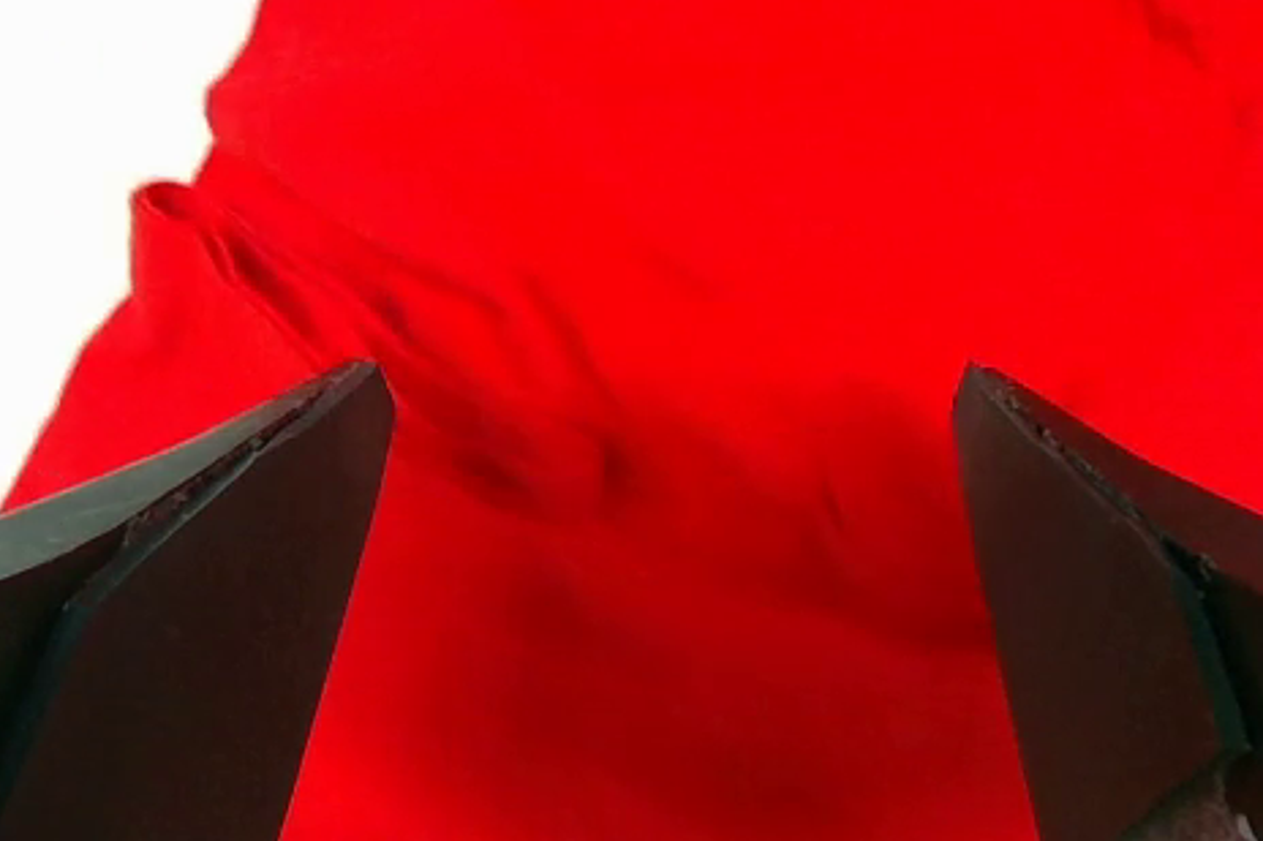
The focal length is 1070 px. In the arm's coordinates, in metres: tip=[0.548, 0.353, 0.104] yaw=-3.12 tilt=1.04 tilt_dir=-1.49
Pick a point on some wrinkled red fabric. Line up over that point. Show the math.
Wrinkled red fabric: at (877, 14)
Going straight down, the gripper lands at: (712, 406)
Error right in the picture ≈ 0.034 m
Error up in the picture ≈ 0.084 m
Picture right, in the arm's axes = (cos(yaw), sin(yaw)) = (cos(-3.12), sin(-3.12)) = (-1.000, -0.022)
Picture up, in the arm's axes = (-sin(yaw), cos(yaw)) = (0.022, -1.000)
Move = error right × picture right + error up × picture up = 0.034 × (-1.000, -0.022) + 0.084 × (0.022, -1.000) = (-0.032, -0.085) m
Target = tip + move = (0.548, 0.353) + (-0.032, -0.085) = (0.516, 0.268) m
Length of the move = √((-0.032)² + (-0.085)²) = 0.091 m
Lined up before moving (within 0.02 m)? 0.091 ≥ 0.02, so no
